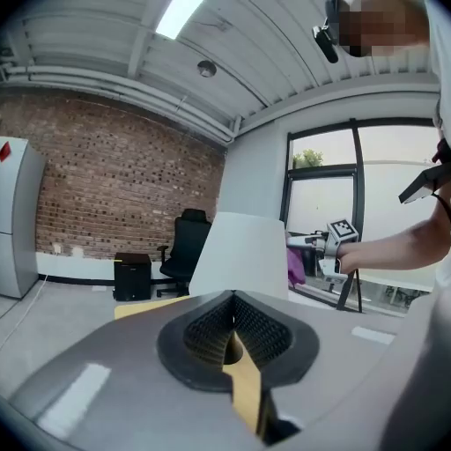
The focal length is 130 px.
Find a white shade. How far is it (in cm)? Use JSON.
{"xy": [244, 253], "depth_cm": 20.5}
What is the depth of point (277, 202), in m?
1.665
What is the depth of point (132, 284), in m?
1.220
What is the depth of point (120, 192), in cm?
138.7
